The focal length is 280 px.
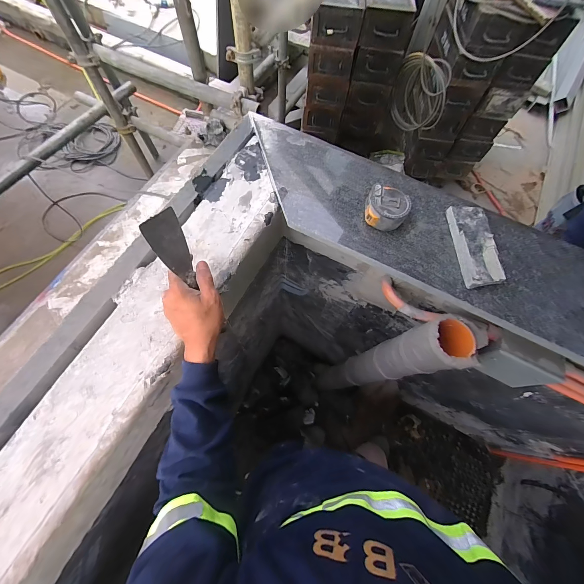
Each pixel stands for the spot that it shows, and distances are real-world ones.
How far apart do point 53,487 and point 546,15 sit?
83.01 inches

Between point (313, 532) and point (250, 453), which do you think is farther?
point (250, 453)

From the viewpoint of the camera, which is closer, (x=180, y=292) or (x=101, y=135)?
(x=180, y=292)

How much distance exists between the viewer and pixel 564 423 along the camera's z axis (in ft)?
2.550

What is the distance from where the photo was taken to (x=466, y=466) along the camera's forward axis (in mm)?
1354

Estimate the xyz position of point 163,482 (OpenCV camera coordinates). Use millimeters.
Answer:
(-165, 243, 357)

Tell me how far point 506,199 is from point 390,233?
2.459 meters

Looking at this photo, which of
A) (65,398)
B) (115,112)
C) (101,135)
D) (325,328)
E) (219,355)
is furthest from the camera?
(101,135)

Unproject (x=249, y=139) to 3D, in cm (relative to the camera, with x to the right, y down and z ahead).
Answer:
(-9.1, -32.8, 59.8)

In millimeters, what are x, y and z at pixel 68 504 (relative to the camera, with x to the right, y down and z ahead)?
(-281, 266, 349)

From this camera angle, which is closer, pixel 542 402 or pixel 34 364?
pixel 34 364

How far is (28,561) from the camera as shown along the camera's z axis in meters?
0.326

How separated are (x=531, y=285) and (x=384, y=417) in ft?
3.587

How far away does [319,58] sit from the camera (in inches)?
53.41

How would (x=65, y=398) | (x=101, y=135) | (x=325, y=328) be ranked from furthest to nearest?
(x=101, y=135) → (x=325, y=328) → (x=65, y=398)

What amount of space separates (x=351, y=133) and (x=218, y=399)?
1.763 m

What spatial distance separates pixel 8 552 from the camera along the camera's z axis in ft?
1.076

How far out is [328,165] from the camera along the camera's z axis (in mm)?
546

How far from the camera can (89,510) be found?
0.399m

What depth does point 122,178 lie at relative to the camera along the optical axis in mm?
1901

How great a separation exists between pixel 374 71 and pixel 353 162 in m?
1.252

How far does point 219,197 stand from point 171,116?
2406 mm

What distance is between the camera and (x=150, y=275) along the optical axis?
0.466 metres
